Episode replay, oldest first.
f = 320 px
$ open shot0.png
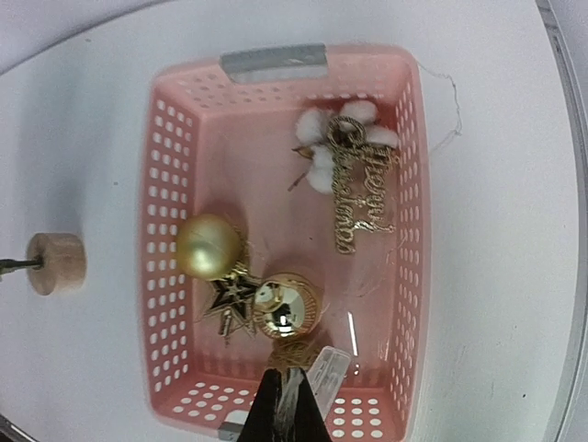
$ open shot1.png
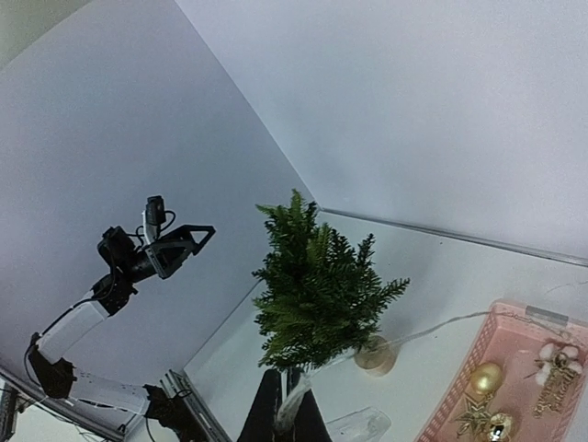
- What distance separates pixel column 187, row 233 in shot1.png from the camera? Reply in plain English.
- Its depth is about 610 millimeters.
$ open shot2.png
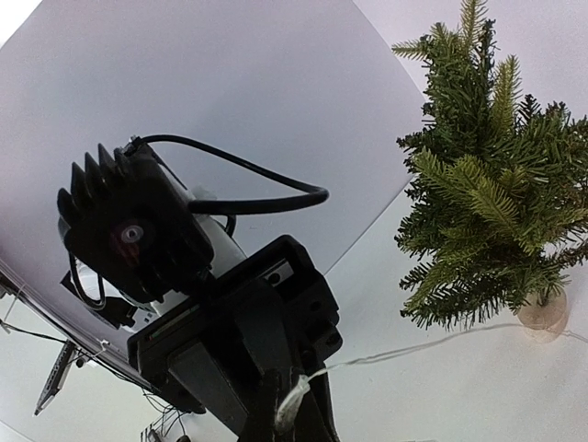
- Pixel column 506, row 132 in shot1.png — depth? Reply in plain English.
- Estimated at 433 millimeters.
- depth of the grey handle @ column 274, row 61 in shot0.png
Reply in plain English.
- I'd say 213 millimeters.
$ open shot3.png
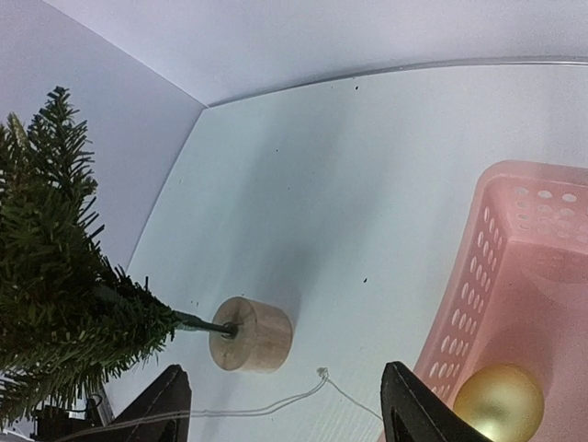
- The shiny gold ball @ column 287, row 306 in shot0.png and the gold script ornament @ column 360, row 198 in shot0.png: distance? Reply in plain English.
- roughly 109 millimeters
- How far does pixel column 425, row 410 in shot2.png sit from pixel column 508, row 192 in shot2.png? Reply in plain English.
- I'd say 365 millimeters.
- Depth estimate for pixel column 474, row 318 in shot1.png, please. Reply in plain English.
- It's about 535 millimeters away.
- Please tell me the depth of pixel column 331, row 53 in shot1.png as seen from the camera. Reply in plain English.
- I'd estimate 570 millimeters.
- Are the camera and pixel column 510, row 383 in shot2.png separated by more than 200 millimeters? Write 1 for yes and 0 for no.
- 1
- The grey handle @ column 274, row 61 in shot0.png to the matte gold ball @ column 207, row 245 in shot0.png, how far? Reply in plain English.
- About 152 millimeters apart.
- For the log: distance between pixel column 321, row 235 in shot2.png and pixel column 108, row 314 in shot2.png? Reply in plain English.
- ~513 millimeters
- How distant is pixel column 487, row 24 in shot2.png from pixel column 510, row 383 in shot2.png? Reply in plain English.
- Somewhere around 419 millimeters.
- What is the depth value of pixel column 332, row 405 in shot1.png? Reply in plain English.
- The depth is 573 millimeters.
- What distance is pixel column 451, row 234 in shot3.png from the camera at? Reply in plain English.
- Close to 232 millimeters.
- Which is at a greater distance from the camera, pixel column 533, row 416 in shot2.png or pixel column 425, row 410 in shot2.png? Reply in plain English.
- My answer is pixel column 425, row 410 in shot2.png.
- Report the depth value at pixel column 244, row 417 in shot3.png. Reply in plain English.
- Roughly 295 millimeters from the viewpoint.
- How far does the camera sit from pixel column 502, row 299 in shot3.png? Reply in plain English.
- Maybe 183 millimeters.
